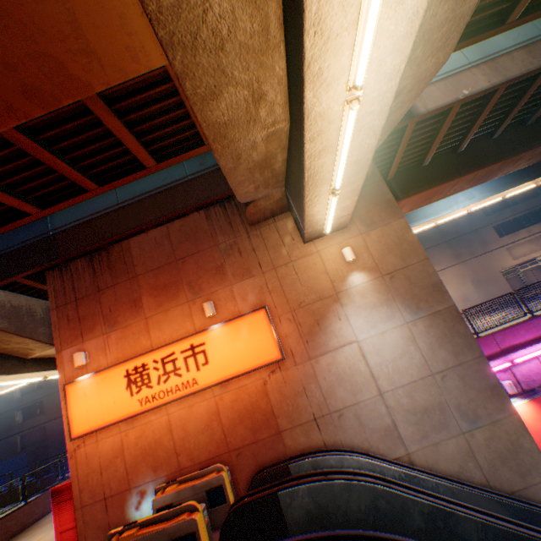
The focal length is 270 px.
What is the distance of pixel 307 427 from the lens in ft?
24.6

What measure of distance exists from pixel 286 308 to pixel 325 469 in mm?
4160

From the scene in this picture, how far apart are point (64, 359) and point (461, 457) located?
11885 millimetres

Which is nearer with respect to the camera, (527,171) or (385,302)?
(385,302)

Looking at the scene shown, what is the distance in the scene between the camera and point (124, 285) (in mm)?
9273

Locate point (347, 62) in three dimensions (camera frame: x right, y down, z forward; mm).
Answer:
(957, -2567, 3346)

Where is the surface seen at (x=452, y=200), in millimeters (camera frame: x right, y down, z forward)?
(12017, -4600, 17844)

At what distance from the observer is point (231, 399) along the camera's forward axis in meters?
7.91

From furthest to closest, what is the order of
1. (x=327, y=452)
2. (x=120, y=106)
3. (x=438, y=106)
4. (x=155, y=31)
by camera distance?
(x=438, y=106), (x=327, y=452), (x=120, y=106), (x=155, y=31)

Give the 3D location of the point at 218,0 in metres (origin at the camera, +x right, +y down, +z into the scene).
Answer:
(-0.55, -2.84, 2.85)

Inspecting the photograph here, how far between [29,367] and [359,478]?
13.7 meters

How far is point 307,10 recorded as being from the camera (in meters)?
2.66

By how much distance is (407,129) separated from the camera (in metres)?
10.2

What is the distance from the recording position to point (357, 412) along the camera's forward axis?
743 centimetres

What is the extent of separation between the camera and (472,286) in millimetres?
31375

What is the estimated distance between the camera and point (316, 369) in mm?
7840

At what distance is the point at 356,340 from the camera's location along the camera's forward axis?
7918 millimetres

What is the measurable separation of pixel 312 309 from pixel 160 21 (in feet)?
23.3

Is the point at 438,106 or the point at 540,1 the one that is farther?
the point at 438,106

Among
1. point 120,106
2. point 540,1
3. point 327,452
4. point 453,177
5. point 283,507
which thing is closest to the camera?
point 283,507

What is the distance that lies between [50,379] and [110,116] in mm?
41264

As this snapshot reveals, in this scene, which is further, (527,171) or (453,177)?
(527,171)

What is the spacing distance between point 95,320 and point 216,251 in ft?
15.3
